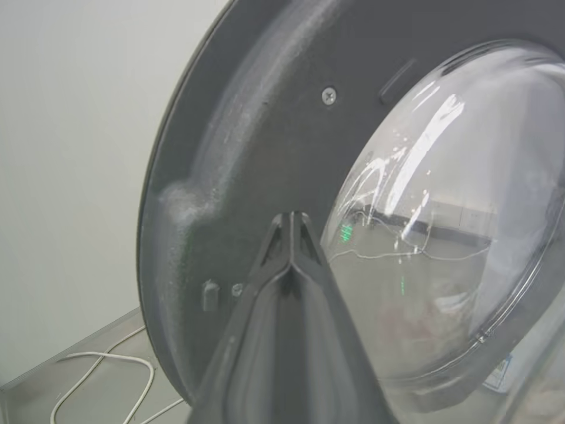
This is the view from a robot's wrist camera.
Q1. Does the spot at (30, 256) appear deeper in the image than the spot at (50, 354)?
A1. no

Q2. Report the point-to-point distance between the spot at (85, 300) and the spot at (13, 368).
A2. 0.204m

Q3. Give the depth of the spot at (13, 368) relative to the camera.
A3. 0.673m

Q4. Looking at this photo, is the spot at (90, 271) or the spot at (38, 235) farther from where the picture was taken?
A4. the spot at (90, 271)

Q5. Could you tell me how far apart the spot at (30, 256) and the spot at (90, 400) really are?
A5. 0.390m

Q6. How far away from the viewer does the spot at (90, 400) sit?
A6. 0.723m

